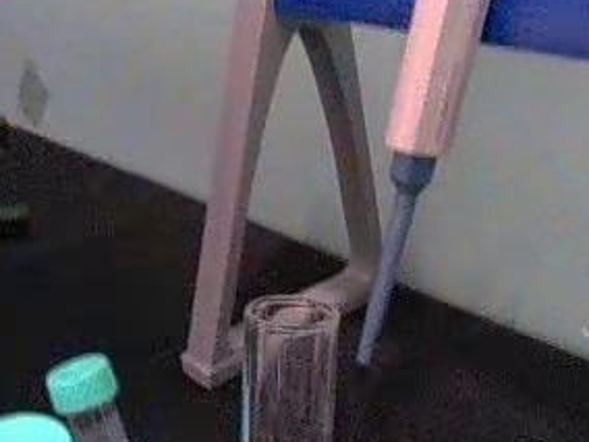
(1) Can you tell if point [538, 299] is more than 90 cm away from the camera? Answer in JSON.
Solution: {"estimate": false}
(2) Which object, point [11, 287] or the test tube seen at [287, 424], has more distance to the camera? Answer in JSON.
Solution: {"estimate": "point [11, 287]"}
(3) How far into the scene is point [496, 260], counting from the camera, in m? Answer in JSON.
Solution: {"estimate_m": 0.526}
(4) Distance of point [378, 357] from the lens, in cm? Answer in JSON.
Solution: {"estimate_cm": 49.7}
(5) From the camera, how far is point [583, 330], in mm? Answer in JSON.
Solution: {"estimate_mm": 499}
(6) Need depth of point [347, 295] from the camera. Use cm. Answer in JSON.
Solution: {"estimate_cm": 54.6}
